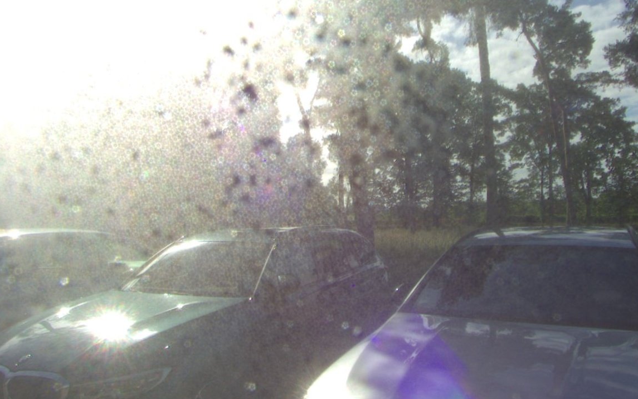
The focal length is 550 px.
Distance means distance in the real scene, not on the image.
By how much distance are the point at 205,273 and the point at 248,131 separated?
1795cm

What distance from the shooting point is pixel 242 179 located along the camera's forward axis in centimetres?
2556

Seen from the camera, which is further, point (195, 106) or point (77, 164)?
point (77, 164)

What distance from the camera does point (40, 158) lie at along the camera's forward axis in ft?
100

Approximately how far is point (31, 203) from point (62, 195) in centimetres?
3185

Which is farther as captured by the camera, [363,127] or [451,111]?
[451,111]

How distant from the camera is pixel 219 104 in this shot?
29.1 ft

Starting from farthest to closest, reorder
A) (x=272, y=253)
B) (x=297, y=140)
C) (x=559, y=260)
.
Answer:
(x=297, y=140) → (x=272, y=253) → (x=559, y=260)

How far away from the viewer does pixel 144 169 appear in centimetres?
2570

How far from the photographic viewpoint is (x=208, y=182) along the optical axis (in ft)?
80.3

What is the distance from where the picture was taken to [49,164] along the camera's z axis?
27.6m

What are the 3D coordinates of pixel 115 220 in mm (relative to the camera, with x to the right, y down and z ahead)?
(-24075, 2454, 64190)

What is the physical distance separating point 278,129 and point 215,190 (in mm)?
5204

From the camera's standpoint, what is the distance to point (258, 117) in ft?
76.9

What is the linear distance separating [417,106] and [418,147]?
37624 millimetres

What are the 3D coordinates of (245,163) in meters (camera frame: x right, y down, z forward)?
(-3.41, -1.58, 25.34)

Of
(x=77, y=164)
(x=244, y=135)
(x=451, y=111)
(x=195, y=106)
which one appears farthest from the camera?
(x=77, y=164)

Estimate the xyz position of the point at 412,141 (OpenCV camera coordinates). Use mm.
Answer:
(9119, -5487, 54218)

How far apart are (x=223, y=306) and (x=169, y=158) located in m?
22.2

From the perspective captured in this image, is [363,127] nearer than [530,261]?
No

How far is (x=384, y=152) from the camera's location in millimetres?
13052

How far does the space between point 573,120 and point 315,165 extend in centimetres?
4760

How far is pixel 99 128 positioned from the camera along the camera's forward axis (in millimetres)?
24278
